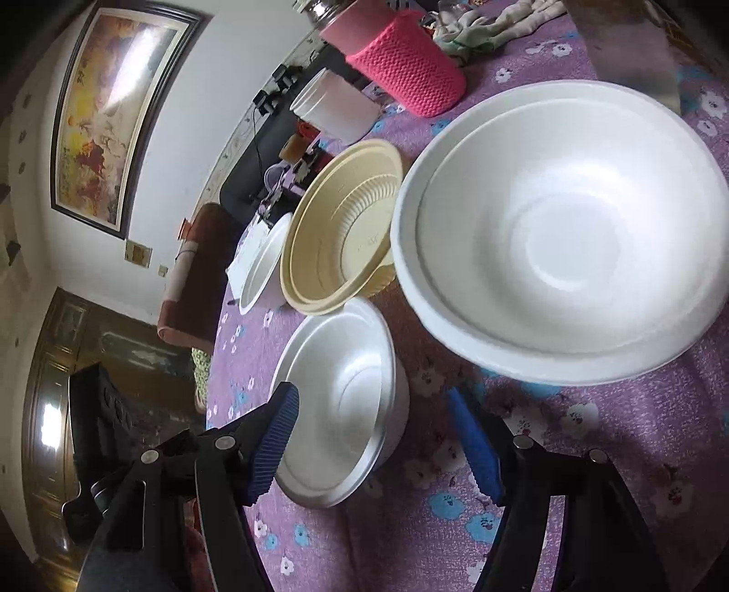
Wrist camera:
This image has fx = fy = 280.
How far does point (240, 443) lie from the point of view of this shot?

7.7 centimetres.

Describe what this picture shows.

A black gripper with blue pads is over a table with a flowered cloth, where several bowls and other household items sit in a room with a framed picture on the wall.

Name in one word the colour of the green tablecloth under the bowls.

Purple

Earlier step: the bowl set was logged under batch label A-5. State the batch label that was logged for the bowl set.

The bowl set was logged under batch label A-5.

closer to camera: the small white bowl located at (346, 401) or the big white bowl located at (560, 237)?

The big white bowl.

